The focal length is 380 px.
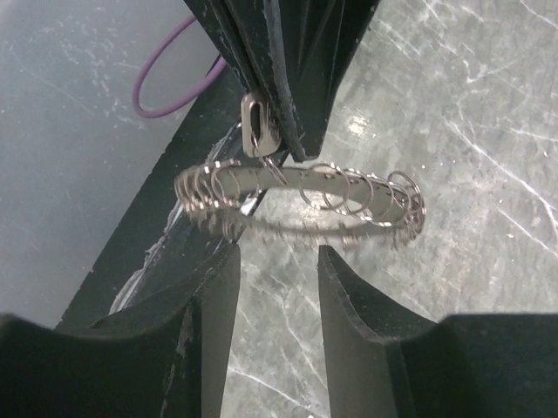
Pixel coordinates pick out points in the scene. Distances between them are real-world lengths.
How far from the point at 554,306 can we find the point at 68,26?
1.990 feet

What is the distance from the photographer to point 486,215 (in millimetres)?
310

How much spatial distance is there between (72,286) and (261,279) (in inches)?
7.74

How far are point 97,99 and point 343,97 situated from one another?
0.930 ft

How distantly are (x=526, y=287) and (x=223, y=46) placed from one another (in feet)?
0.965

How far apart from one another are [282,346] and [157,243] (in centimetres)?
15.5

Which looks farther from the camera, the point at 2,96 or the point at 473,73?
the point at 2,96

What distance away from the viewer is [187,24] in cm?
43.5

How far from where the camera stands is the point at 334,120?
1.200 feet

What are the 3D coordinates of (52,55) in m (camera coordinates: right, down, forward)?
(-0.285, -0.194, 0.480)

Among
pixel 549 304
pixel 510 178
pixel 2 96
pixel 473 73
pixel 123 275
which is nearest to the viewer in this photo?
pixel 549 304

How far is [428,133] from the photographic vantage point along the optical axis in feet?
1.114

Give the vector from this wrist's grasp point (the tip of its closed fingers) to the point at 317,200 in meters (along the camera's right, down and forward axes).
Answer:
(0.036, -0.026, 0.196)

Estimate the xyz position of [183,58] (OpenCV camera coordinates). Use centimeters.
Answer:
(-10.7, -16.8, 42.5)

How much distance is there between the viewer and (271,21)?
100 millimetres

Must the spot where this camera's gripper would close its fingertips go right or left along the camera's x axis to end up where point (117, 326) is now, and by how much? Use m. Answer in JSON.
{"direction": "left", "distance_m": 0.029}

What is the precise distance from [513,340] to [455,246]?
0.307 meters

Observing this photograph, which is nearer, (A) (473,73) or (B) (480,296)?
(B) (480,296)

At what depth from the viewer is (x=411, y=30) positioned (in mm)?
370

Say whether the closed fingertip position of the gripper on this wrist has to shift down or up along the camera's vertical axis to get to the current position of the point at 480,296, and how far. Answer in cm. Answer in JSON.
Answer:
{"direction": "down", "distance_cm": 5.2}

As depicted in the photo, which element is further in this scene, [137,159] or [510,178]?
[137,159]

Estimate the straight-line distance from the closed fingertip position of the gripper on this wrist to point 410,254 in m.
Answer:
0.203

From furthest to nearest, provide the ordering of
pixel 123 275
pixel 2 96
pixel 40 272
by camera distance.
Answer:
pixel 2 96, pixel 40 272, pixel 123 275

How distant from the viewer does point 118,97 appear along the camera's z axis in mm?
435

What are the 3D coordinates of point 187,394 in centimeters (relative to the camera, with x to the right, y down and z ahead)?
(-1.9, 3.8, 7.8)

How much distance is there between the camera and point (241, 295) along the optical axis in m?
0.345

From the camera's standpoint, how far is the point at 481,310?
29.3 cm
